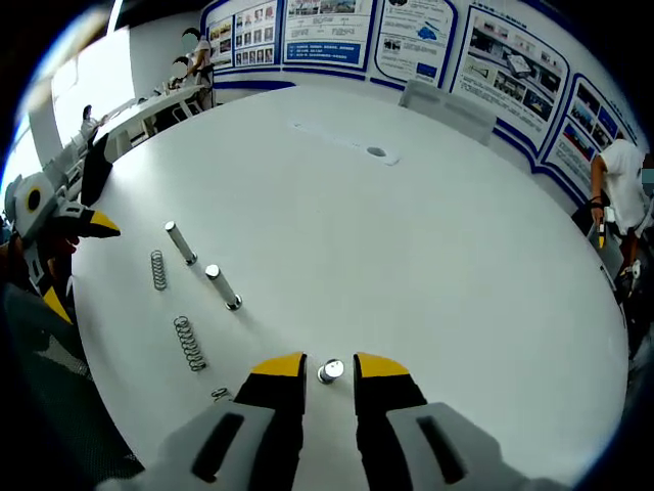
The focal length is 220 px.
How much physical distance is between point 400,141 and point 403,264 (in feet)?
1.23

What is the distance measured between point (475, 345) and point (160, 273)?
0.36 metres

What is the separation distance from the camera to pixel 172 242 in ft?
0.73

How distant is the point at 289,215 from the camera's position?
0.872 ft

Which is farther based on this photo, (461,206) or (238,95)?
(238,95)

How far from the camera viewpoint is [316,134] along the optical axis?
0.43m

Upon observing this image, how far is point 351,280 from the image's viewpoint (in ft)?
0.71

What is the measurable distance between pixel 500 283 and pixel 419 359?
0.17m

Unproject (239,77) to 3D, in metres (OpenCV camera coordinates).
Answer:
(-1.386, -2.659, 2.240)

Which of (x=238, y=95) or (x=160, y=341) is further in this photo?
(x=238, y=95)

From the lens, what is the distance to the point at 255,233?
0.798ft

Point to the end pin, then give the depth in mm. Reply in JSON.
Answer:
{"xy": [329, 373], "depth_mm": 110}

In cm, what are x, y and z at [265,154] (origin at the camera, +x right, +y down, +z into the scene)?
(-12.2, -18.0, 35.7)

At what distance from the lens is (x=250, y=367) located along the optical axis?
155mm

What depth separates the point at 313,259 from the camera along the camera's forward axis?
229 millimetres

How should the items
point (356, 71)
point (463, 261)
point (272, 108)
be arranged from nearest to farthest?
point (463, 261)
point (272, 108)
point (356, 71)

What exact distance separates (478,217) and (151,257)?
0.50 m

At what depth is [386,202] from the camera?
0.991ft
